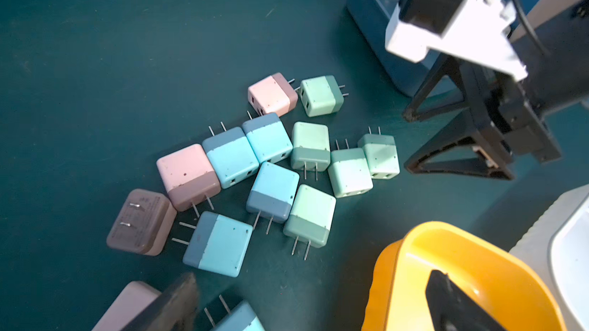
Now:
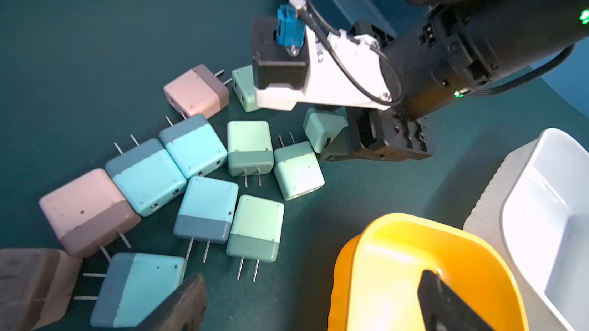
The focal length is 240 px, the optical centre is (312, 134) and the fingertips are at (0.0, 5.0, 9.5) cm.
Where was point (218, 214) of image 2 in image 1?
[282, 196]
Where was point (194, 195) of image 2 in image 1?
[265, 177]
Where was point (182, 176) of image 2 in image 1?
[257, 160]
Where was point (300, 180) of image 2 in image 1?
[351, 180]
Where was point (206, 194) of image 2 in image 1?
[274, 177]
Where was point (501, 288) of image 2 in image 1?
[544, 319]
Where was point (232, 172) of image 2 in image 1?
[294, 164]
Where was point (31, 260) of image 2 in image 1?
[154, 200]
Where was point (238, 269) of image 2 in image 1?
[292, 246]
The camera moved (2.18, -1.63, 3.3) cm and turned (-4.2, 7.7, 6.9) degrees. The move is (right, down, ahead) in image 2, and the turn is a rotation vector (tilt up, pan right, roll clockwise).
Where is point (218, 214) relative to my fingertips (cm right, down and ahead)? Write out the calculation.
Same point in image 1: (282, 196)
Lens distortion: small
With the camera's turn undone = (282, 196) rotated by (4.2, -7.7, -6.9) degrees = (256, 184)
Shift in x = 256 - 218 = 38 px
Pixels from centre = 256 - 312 = -56 px
Depth = (focal length * move right - pixels from centre * move ahead) / shift = (240 * 2.18 - (-56) * 3.3) / 38 = (523.2 - (-184.8)) / 38 = 708 / 38 = 18.6 cm
Right of the camera: about -7.3 cm
Down from the camera: about 5.7 cm
From the fingertips = (right, down, depth) - fingertips = (-7.3, 5.7, 18.6) - (0.0, 5.0, 9.5) = (-7.3, 0.7, 9.1) cm
Between the fingers? no
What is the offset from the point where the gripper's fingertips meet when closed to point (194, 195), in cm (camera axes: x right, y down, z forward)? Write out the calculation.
Same point in image 1: (265, 177)
Lens distortion: small
With the camera's turn undone = (265, 177) rotated by (4.2, -7.7, -6.9) degrees = (236, 168)
Shift in x = 236 - 194 = 42 px
Pixels from centre = 236 - 312 = -76 px
Depth = (focal length * move right - pixels from centre * move ahead) / shift = (240 * 2.18 - (-76) * 3.3) / 42 = (523.2 - (-250.8)) / 42 = 774 / 42 = 18.4 cm
Right of the camera: about -9.1 cm
Down from the camera: about 4.3 cm
From the fingertips = (right, down, depth) - fingertips = (-9.1, 4.3, 18.4) - (0.0, 5.0, 9.5) = (-9.1, -0.7, 8.9) cm
Between the fingers? no
